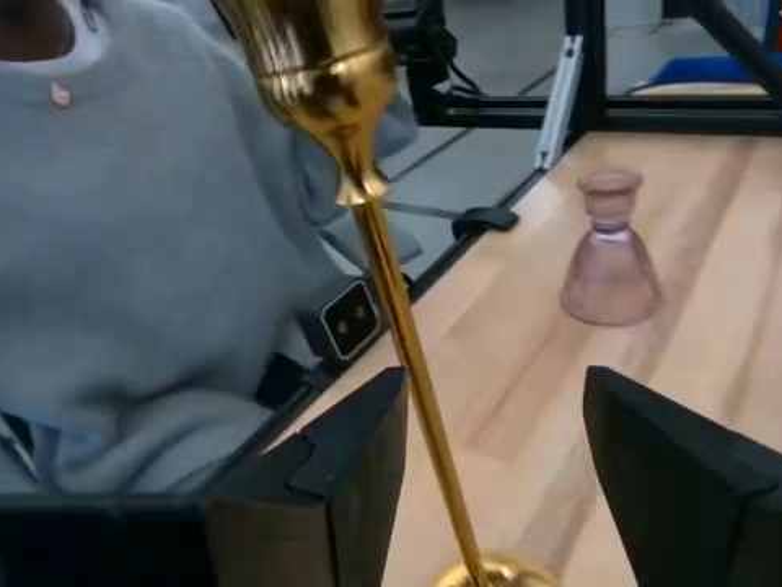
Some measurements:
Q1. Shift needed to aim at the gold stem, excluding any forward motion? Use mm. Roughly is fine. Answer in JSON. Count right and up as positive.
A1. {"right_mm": -4, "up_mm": -74}

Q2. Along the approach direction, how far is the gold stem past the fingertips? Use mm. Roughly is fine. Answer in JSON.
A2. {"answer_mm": 38}

